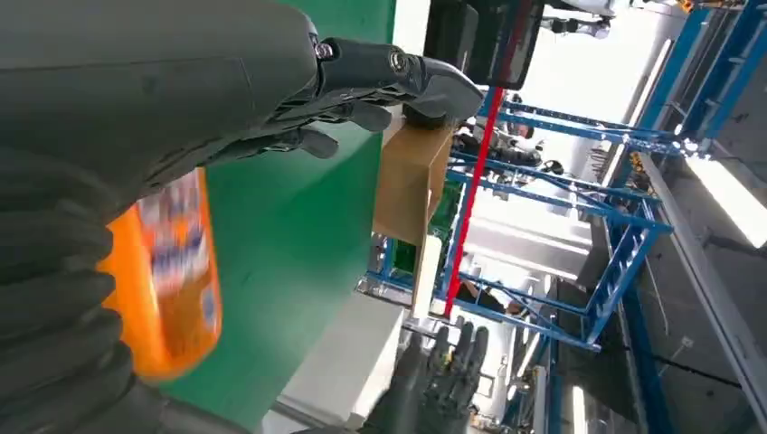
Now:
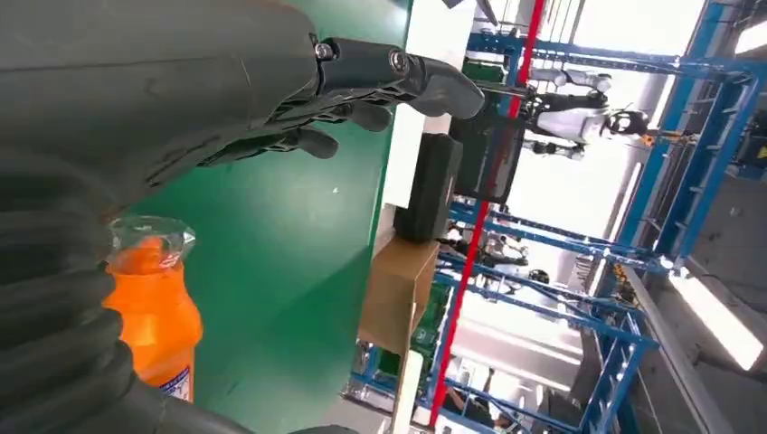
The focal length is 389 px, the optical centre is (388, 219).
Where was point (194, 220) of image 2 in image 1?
hidden
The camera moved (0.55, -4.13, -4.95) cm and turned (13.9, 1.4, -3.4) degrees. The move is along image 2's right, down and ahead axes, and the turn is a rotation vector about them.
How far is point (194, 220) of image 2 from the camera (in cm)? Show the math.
In image 1: hidden, so can't triangulate
Depth by eye ~ 34.5 cm
